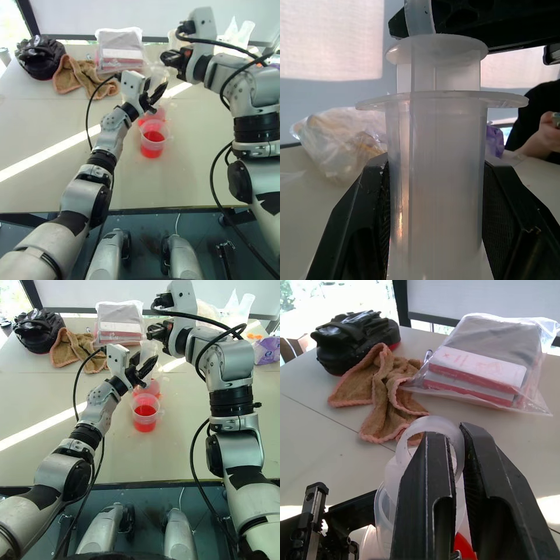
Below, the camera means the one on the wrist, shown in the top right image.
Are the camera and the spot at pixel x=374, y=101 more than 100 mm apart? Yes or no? No.
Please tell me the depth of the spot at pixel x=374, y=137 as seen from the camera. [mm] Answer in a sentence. The z-distance from the camera to the spot at pixel x=374, y=137 is 443 mm.
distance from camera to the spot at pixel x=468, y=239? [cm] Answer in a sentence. The estimated depth of the spot at pixel x=468, y=239 from the camera is 8.4 cm.
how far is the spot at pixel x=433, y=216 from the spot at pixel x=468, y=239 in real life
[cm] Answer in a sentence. The actual distance between the spot at pixel x=468, y=239 and the spot at pixel x=433, y=216 is close to 1.6 cm.
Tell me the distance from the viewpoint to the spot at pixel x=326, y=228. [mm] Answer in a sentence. The spot at pixel x=326, y=228 lies at roughly 60 mm from the camera.
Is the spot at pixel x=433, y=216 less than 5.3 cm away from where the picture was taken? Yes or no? No.
